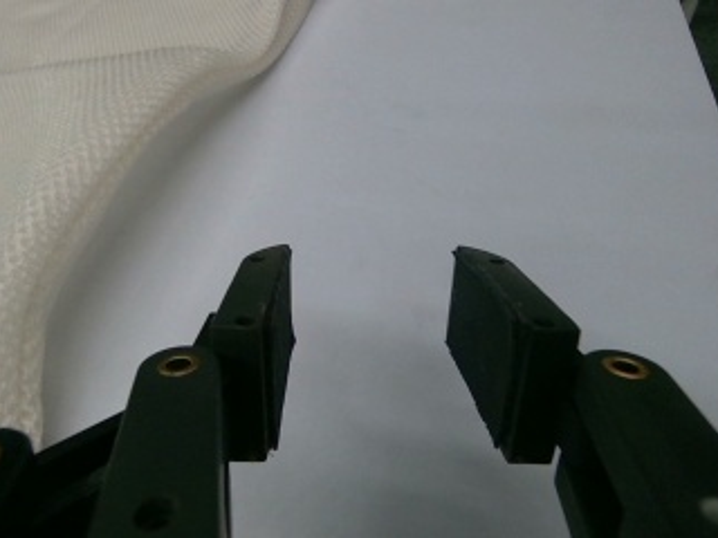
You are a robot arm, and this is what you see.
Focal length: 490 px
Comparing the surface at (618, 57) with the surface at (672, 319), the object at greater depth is the surface at (618, 57).
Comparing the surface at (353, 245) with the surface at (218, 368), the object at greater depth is the surface at (353, 245).
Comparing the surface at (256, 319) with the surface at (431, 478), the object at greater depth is the surface at (431, 478).
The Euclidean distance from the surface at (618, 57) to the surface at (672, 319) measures 14.8 centimeters.
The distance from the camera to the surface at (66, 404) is 15.3 centimeters.
